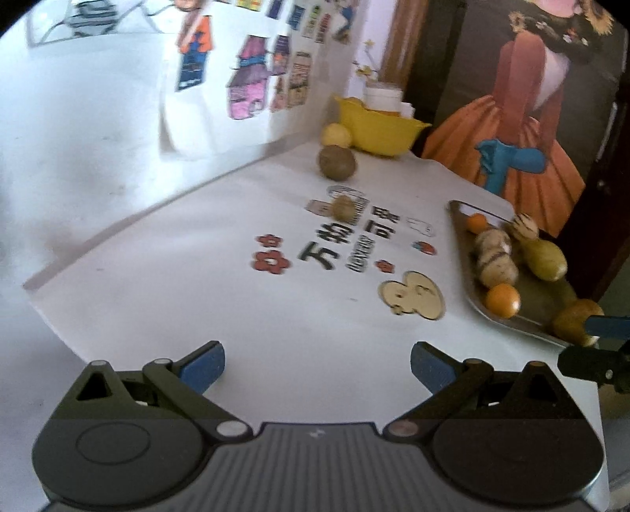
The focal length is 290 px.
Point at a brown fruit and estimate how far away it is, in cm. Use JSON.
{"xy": [338, 164], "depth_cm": 39.1}
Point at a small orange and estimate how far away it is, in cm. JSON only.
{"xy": [502, 299], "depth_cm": 23.2}
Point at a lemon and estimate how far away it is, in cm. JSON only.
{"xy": [335, 134], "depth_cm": 52.1}
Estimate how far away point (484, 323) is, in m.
0.236
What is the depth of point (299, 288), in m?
0.221
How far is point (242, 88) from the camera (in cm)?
28.9
